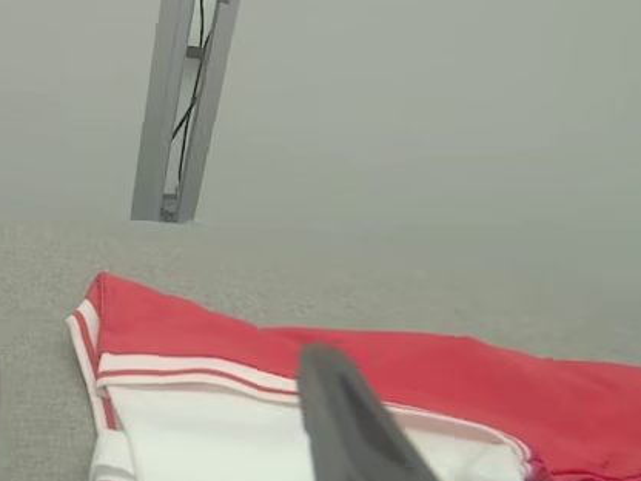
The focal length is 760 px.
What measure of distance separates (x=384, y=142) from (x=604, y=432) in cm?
53.8

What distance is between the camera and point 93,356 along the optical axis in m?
0.292

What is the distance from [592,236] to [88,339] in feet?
2.477

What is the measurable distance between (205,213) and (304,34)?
0.207 m

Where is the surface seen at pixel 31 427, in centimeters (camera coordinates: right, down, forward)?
(-10.3, 6.7, 25.4)

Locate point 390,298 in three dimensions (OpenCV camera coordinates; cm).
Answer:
(3.9, 3.4, 44.4)

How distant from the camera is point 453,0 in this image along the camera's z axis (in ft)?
2.600

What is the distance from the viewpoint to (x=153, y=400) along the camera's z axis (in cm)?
26.9

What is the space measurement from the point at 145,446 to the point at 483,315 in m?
0.255

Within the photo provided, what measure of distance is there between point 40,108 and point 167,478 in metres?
0.575

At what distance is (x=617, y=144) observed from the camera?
896 mm

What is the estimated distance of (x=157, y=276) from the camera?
0.393 m

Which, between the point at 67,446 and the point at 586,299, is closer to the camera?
the point at 67,446

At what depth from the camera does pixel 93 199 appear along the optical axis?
0.769m

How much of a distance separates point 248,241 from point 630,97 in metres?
0.556

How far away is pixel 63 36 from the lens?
697 mm

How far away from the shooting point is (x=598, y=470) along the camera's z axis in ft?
0.990

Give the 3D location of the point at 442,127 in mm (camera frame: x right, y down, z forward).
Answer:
(123, -115, 844)

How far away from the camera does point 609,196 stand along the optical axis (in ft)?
3.017
